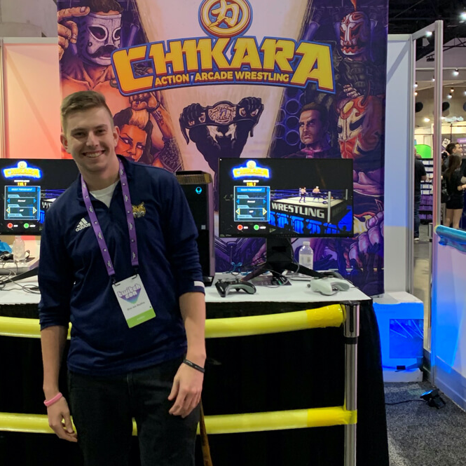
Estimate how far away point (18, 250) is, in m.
3.00
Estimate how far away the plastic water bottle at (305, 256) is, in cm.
283.4
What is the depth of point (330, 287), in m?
2.27
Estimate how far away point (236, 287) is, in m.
2.26
